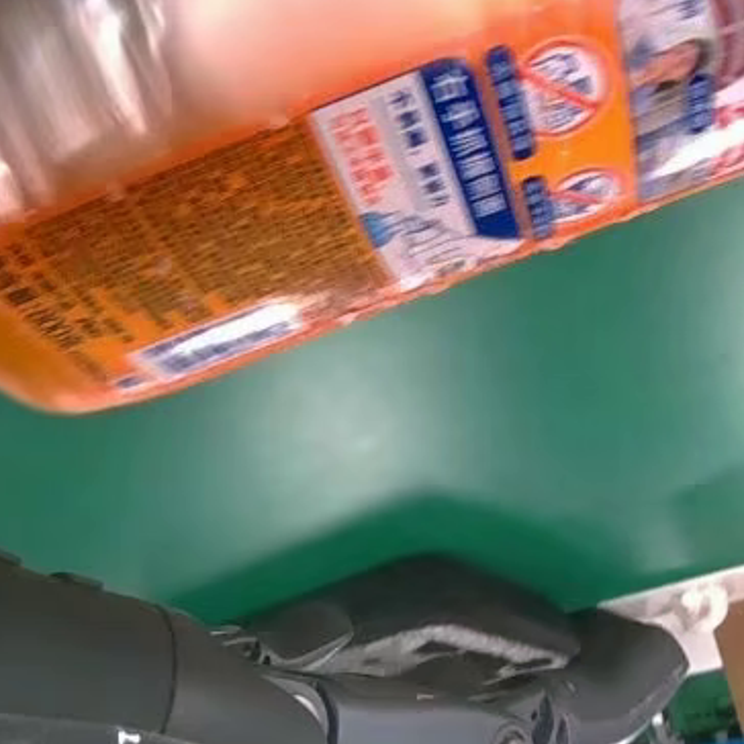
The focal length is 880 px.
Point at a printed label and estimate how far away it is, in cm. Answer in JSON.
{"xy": [403, 135], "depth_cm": 13.9}
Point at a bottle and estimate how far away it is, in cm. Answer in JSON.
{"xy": [199, 154], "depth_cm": 13.5}
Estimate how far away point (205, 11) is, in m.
0.122
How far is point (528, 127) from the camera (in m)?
0.142
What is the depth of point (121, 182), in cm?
13.6
